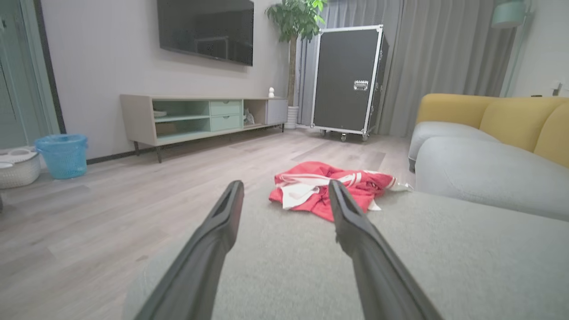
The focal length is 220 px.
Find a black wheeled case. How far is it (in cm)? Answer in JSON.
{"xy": [349, 80], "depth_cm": 256.8}
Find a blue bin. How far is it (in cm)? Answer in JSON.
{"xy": [62, 156], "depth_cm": 126.9}
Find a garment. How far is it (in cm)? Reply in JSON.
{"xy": [321, 203], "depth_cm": 39.2}
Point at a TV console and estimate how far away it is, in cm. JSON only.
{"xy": [199, 117], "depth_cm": 195.9}
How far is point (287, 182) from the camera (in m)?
0.46
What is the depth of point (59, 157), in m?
1.26
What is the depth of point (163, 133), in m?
1.91
